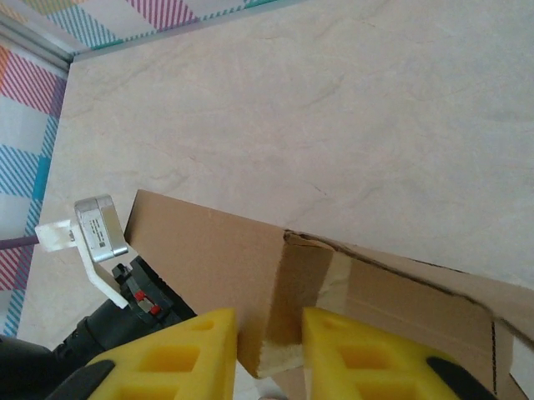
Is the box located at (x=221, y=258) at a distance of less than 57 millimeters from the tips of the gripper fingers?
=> Yes.
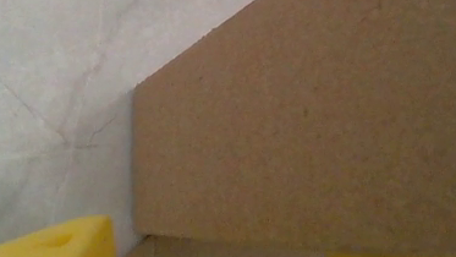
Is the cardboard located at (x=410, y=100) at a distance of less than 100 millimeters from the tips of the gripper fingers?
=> Yes.
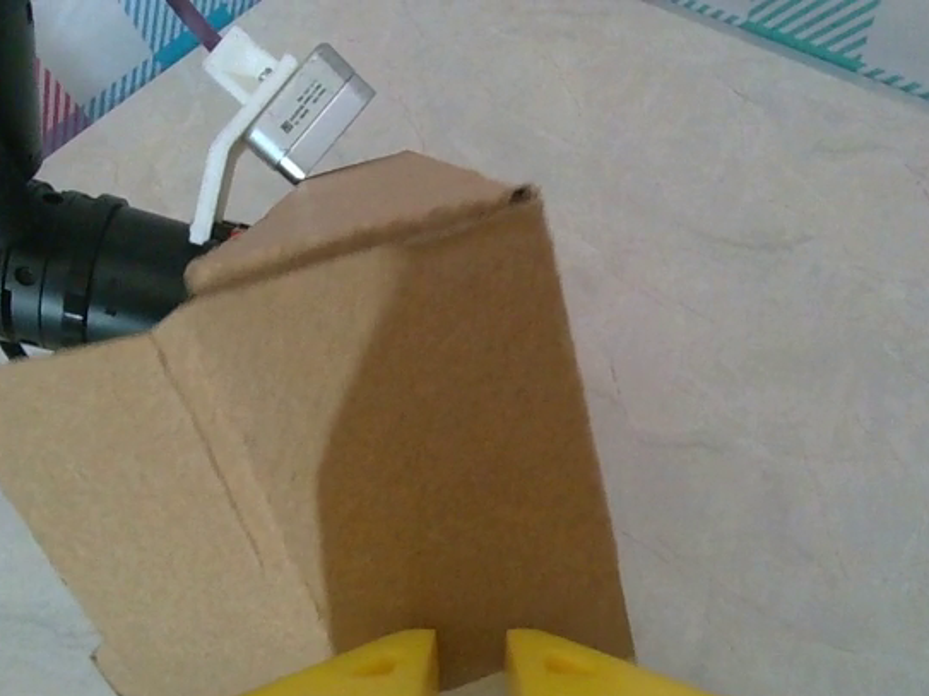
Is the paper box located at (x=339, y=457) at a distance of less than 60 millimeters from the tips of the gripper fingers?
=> Yes.
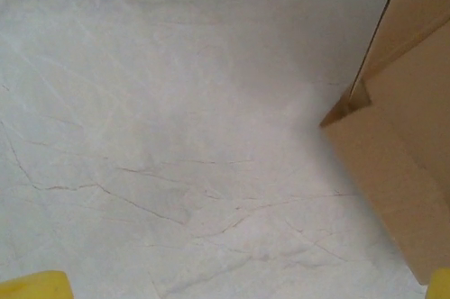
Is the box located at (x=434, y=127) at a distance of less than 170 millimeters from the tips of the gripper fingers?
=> No.
